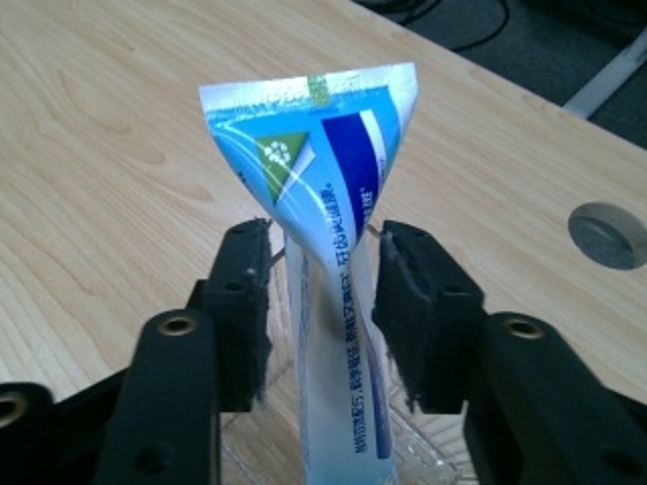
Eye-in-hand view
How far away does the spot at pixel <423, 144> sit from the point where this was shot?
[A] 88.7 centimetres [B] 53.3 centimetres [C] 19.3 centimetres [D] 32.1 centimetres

D

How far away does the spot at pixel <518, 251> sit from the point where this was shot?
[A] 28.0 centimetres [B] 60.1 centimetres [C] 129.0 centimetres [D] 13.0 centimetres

A

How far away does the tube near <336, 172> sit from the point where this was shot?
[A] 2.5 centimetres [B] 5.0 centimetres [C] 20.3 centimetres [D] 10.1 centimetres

D

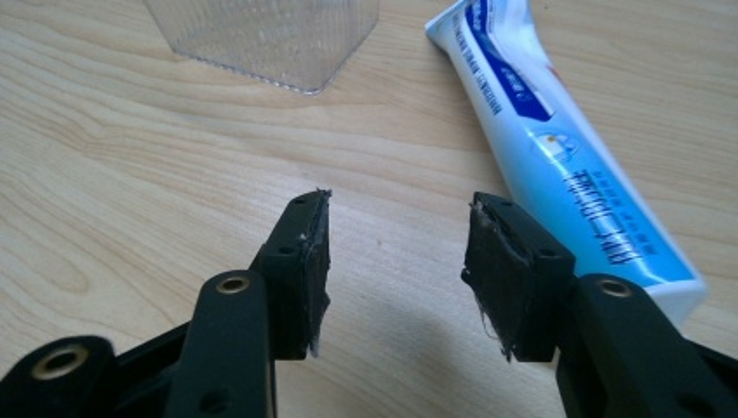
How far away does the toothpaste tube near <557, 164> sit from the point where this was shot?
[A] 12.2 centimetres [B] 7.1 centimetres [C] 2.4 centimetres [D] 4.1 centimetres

A

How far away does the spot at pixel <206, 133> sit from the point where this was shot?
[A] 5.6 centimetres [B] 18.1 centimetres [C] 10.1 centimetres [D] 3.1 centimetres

B

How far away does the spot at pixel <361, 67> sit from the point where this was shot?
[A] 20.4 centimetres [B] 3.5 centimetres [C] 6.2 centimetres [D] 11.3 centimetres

A

